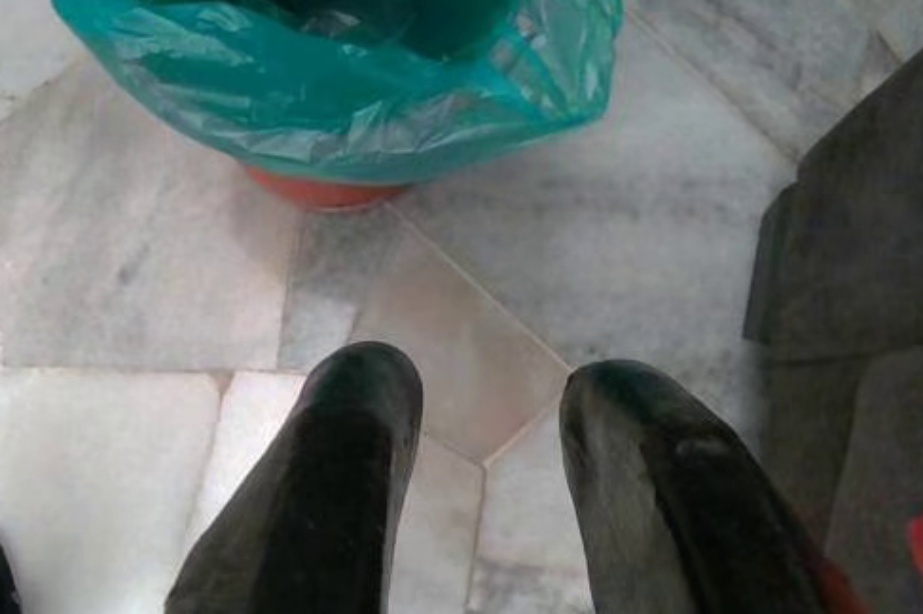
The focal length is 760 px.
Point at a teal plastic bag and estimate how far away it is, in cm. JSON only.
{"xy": [486, 42], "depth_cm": 42.7}
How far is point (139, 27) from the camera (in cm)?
38.5
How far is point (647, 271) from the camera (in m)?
0.693
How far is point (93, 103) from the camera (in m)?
0.662
